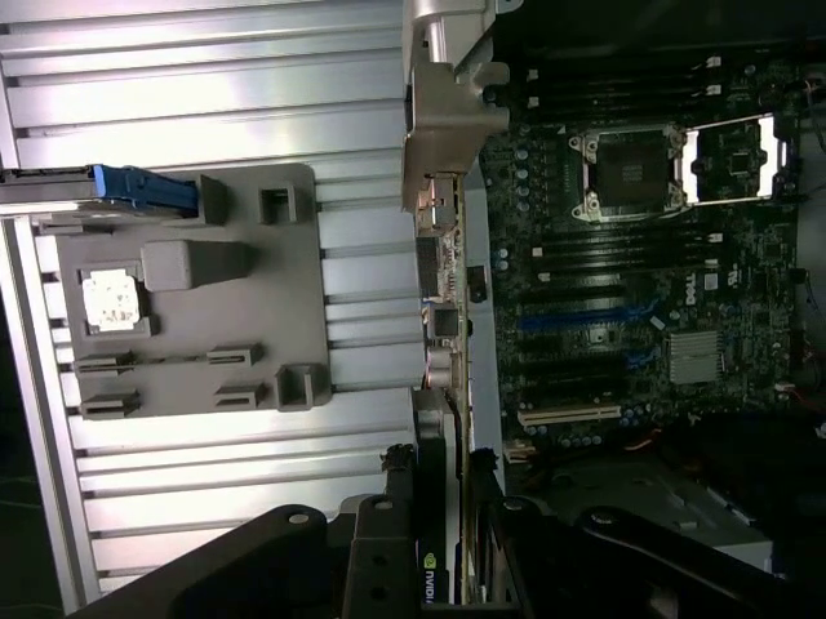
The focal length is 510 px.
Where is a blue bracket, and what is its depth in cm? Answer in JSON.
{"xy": [142, 187], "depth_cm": 30.0}
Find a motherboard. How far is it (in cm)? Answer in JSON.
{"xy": [640, 174], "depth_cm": 41.1}
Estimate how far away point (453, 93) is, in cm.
12.3
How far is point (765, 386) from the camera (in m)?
0.444
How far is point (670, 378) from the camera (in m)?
0.435
